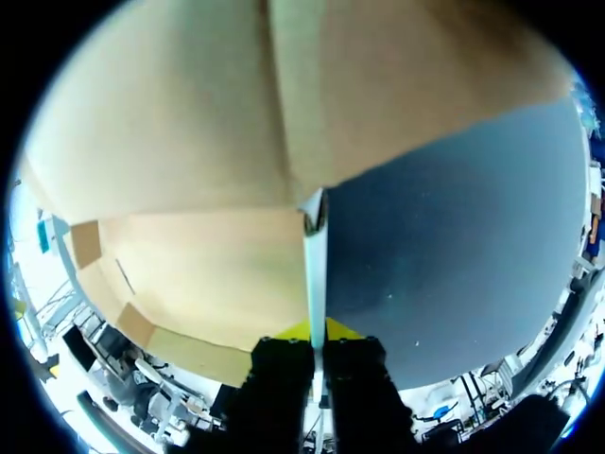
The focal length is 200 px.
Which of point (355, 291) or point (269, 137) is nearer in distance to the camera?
point (269, 137)

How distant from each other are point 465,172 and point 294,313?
140 mm

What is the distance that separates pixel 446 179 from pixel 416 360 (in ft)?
0.520

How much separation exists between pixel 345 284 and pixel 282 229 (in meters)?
0.051

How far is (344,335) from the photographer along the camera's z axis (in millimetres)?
84

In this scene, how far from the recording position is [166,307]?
0.138m

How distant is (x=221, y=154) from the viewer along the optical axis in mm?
93

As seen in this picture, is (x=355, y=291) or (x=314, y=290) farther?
(x=355, y=291)

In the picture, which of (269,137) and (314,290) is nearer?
(314,290)

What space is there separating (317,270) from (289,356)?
0.123 feet

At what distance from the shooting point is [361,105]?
0.264 ft

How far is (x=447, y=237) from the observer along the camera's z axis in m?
0.105

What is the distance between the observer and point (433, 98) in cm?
7.2

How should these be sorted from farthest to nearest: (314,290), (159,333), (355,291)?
(159,333) > (355,291) > (314,290)

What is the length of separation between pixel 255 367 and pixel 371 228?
8.9cm

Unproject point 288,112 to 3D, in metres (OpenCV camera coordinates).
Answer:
(-0.014, -0.067, 0.085)

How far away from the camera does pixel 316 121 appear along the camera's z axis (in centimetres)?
8.6

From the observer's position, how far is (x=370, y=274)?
116 millimetres

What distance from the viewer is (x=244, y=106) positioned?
0.083 m

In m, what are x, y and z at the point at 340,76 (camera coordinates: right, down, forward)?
(0.013, -0.086, 0.075)

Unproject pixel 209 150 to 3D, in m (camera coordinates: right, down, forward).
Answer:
(-0.061, -0.052, 0.092)

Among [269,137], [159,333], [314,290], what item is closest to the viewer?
[314,290]
